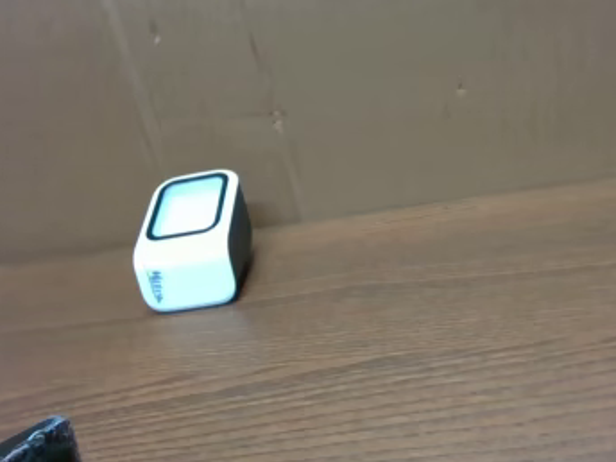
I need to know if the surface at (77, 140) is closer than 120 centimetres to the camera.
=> yes
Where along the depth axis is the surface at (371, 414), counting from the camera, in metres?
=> 0.357 metres or so.
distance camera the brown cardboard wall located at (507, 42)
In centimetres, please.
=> About 53.9 centimetres from the camera.
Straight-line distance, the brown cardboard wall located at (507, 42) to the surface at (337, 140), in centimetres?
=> About 19.5 centimetres apart.
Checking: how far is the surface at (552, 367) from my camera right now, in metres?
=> 0.353 metres or so.
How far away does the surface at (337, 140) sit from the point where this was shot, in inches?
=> Somewhere near 24.2 inches.
